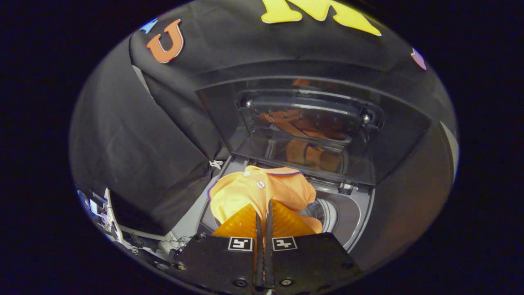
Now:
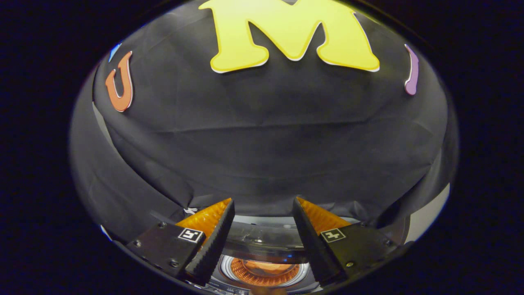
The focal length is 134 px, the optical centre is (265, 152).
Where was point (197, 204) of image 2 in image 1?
[223, 157]
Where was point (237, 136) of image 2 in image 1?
[278, 70]
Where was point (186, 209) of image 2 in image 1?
[211, 162]
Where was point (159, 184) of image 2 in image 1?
[190, 131]
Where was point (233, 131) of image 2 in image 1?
[275, 65]
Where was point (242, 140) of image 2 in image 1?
[281, 74]
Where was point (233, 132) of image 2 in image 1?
[274, 66]
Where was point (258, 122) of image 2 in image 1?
[296, 58]
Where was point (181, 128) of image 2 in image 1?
[227, 65]
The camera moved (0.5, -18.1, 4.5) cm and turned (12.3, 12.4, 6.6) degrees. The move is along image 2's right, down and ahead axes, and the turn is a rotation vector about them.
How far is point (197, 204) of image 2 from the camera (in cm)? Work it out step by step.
In image 1: (223, 157)
Lens distortion: too large to triangulate
Depth by eye ≈ 96.1 cm
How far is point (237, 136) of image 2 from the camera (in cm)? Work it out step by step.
In image 1: (278, 70)
Lens distortion: too large to triangulate
Depth by eye ≈ 39.9 cm
